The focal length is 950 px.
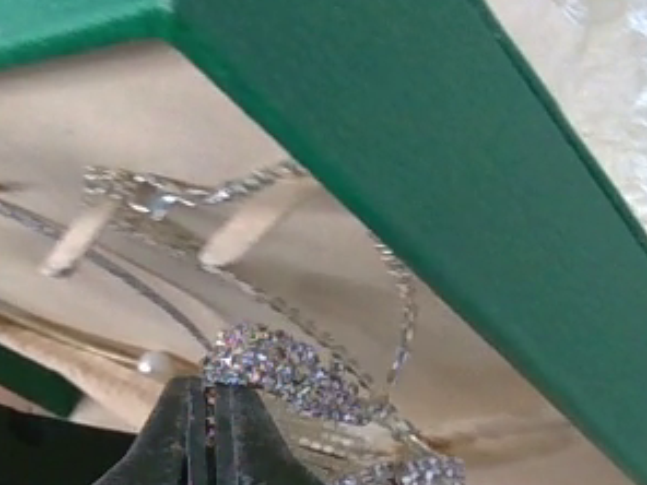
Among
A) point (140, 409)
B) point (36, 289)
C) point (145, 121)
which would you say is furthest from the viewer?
point (140, 409)

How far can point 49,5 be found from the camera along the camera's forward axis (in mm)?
82

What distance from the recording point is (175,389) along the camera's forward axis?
5.29 inches

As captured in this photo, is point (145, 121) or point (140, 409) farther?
point (140, 409)

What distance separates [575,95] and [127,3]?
251mm

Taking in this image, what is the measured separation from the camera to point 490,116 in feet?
0.337

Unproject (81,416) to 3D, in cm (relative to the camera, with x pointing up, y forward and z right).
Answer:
(-5.9, 31.4, -8.2)

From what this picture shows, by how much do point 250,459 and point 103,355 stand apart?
0.166 meters

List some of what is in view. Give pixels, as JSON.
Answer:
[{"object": "glittery silver chain", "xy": [287, 370]}]

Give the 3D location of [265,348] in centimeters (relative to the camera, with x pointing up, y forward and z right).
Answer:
(-1.7, 15.0, -0.9)

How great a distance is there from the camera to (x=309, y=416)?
0.156 meters

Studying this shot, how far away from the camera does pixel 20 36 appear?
82 millimetres

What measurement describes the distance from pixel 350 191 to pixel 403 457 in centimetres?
9.0

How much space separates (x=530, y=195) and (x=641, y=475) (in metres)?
0.051

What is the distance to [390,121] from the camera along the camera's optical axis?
90 mm

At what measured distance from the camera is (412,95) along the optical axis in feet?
0.302

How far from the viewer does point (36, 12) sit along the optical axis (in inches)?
3.27
